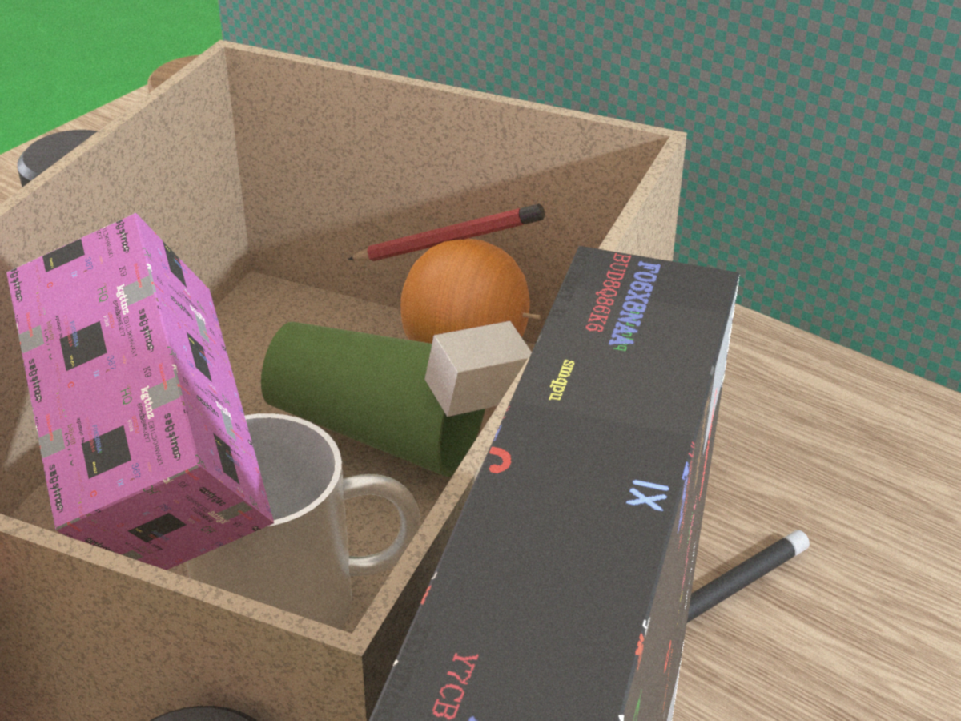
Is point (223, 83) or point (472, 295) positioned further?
point (223, 83)

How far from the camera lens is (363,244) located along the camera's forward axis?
0.880 m

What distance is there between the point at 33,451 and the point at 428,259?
24.6 cm

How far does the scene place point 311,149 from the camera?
851 millimetres

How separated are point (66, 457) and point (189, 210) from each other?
31.9 centimetres

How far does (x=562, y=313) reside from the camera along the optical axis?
0.406 metres

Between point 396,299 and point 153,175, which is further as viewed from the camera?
point 396,299

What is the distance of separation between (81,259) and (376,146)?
276 millimetres

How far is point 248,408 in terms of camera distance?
2.684 feet

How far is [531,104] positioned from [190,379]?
0.297m

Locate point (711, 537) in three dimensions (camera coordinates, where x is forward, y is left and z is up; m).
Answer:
(0.739, -0.127, -0.097)

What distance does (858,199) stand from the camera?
2.987 ft

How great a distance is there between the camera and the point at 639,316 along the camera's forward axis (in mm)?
404

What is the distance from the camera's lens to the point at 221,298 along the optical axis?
2.968 ft

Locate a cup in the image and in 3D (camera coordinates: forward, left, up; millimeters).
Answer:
(367, 392), at (728, 61, -18)

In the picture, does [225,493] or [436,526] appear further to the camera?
[225,493]

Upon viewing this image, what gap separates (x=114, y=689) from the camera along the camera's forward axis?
53.8 centimetres

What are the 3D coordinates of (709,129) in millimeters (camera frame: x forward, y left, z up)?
(955, -163, 164)

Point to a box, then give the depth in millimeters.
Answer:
(135, 399), 554 millimeters
